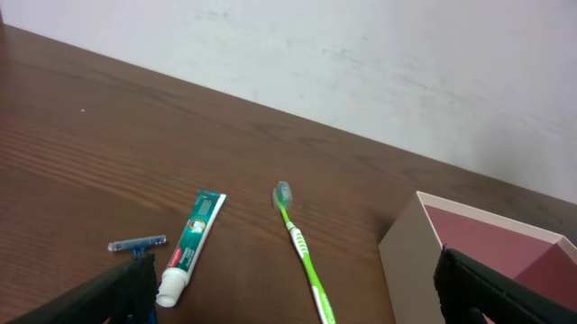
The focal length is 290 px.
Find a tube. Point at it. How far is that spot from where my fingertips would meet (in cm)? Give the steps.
Where the fingertips would meet: pixel (287, 266), depth ≈ 9.5 cm
Tube: pixel (209, 202), depth ≈ 32.5 cm
Ahead = object depth - fingertip depth = 32.5 - 9.5 = 23.0 cm
Right of the fingertips ≈ -8.9 cm
Down from the fingertips ≈ 1.0 cm
Straight-line distance = √(ahead² + right² + down²) = √(23.0² + (-8.9)² + 1.0²) = 24.7 cm
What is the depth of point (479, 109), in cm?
58.9
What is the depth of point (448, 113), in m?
0.598
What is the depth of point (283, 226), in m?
0.344
